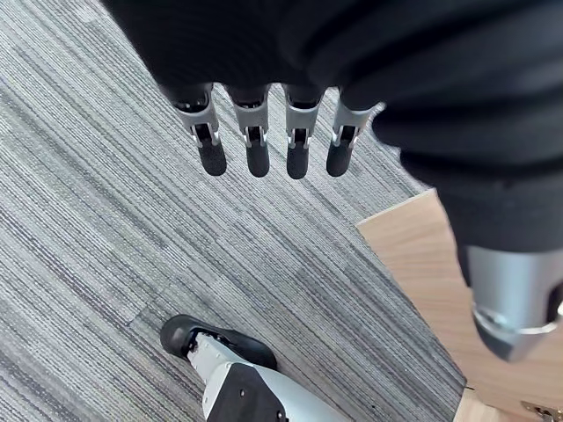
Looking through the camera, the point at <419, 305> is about 51.0 centimetres away.
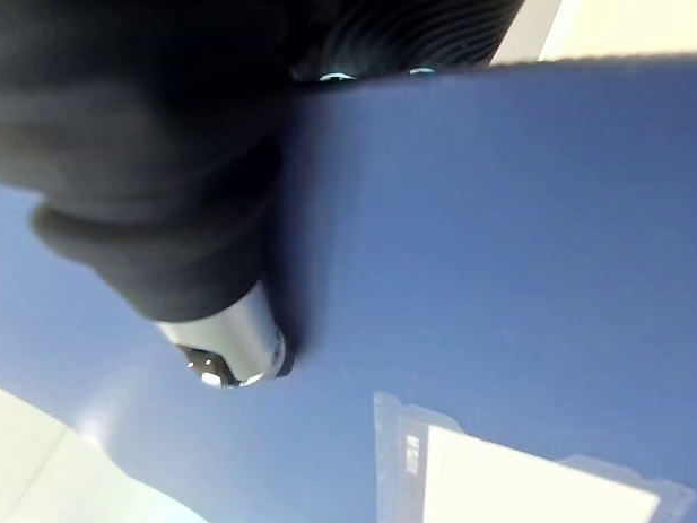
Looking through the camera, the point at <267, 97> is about 6.0 centimetres away.
